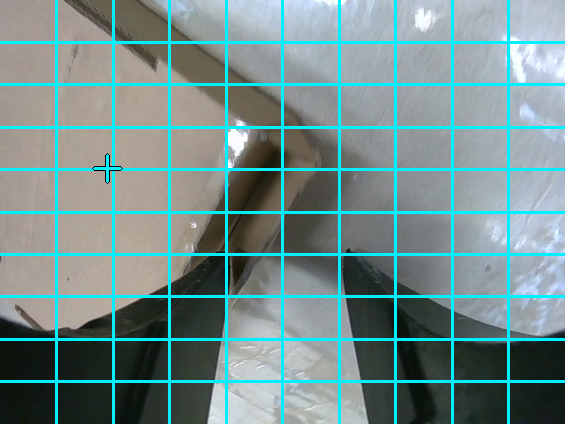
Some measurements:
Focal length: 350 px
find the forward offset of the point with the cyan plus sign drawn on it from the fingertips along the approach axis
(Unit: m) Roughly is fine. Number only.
0.02

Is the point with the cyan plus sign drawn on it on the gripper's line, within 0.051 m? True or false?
false

